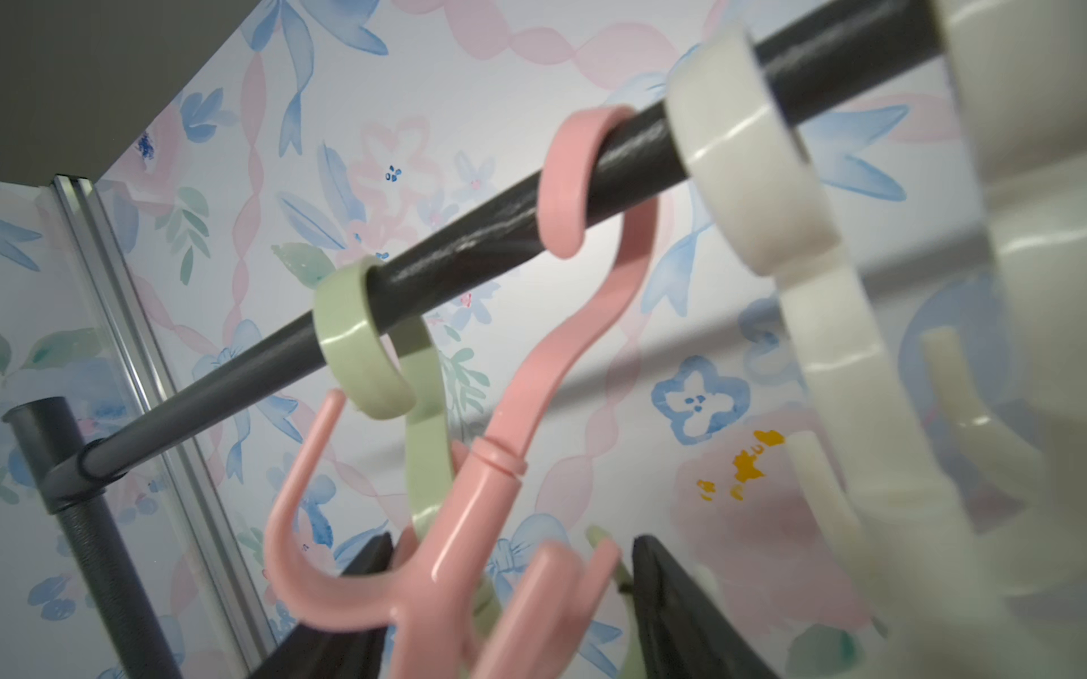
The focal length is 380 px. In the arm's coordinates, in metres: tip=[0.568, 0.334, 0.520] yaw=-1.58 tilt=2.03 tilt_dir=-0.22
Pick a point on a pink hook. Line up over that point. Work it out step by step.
Pink hook: at (489, 489)
Going straight down, the gripper lands at: (522, 556)
Offset right in the image ≈ 0.002 m
Offset up in the image ≈ -0.020 m (measured in the arm's xy plane; from this camera angle, the point appears above the landing spot)
Image right, in the arm's axes = (cos(yaw), sin(yaw)) = (cos(-1.58), sin(-1.58)) = (-0.009, -1.000)
Image up, in the arm's axes = (-sin(yaw), cos(yaw)) = (1.000, -0.009)
Move = offset right × image right + offset up × image up = 0.002 × (-0.009, -1.000) + (-0.020) × (1.000, -0.009) = (-0.020, -0.002) m
Goal = tip + move = (0.568, 0.334) + (-0.020, -0.002) = (0.548, 0.332) m
Length of the move = √((-0.020)² + (-0.002)²) = 0.02010 m
Lined up before the move (within 0.02 m)? 0.02010 ≥ 0.02, so no
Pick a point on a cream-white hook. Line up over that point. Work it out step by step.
Cream-white hook: at (759, 194)
Going straight down, the gripper lands at: (522, 556)
Offset right in the image ≈ 0.065 m
Offset up in the image ≈ -0.033 m (measured in the arm's xy plane; from this camera angle, the point appears above the landing spot)
Image right, in the arm's axes = (cos(yaw), sin(yaw)) = (cos(-1.58), sin(-1.58)) = (-0.009, -1.000)
Image up, in the arm's axes = (-sin(yaw), cos(yaw)) = (1.000, -0.009)
Move = offset right × image right + offset up × image up = 0.065 × (-0.009, -1.000) + (-0.033) × (1.000, -0.009) = (-0.034, -0.065) m
Goal = tip + move = (0.568, 0.334) + (-0.034, -0.065) = (0.534, 0.269) m
Length of the move = √((-0.034)² + (-0.065)²) = 0.073 m
Lined up before the move (within 0.02 m)? 0.073 ≥ 0.02, so no
